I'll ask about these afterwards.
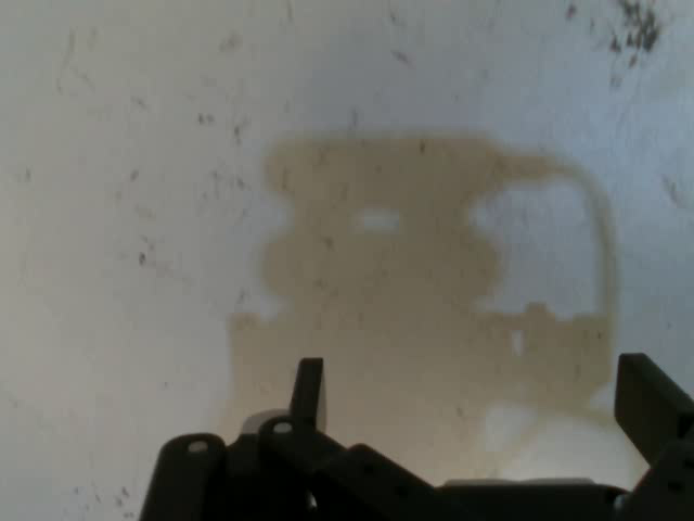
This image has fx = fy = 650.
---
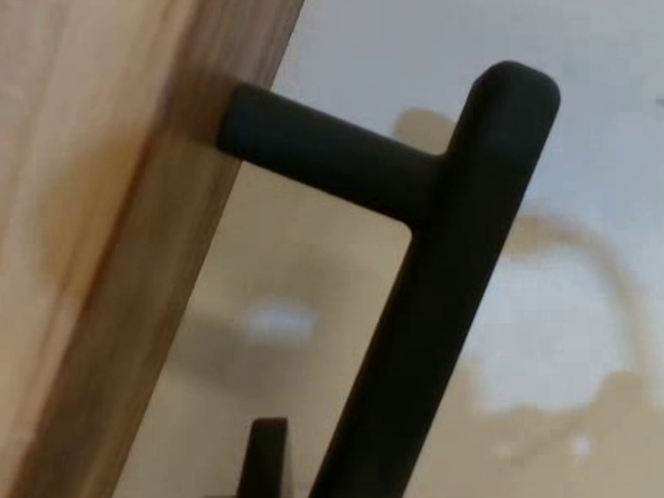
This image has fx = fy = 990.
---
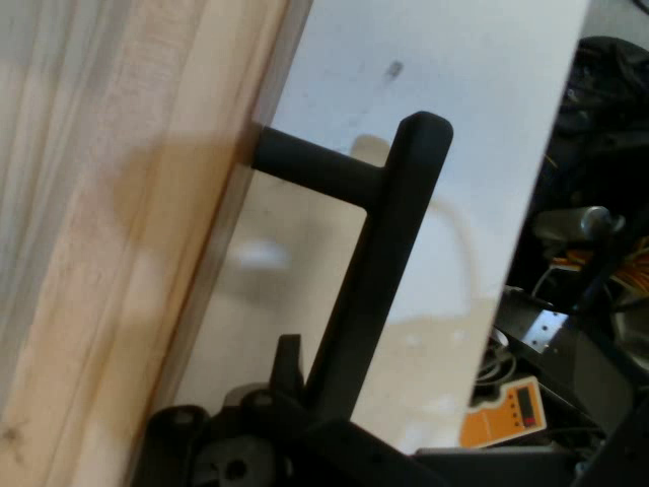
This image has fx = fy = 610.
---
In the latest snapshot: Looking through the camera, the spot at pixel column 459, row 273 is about 26.1 cm away.
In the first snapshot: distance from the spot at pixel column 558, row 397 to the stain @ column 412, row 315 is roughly 6.4 cm
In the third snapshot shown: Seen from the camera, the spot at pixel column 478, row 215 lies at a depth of 25.9 cm.
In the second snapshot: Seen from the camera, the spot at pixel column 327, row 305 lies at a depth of 24.9 cm.
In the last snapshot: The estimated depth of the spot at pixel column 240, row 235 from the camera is 24.7 cm.
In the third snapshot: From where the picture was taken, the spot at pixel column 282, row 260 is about 25.1 cm away.
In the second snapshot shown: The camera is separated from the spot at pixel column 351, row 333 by 25.0 cm.
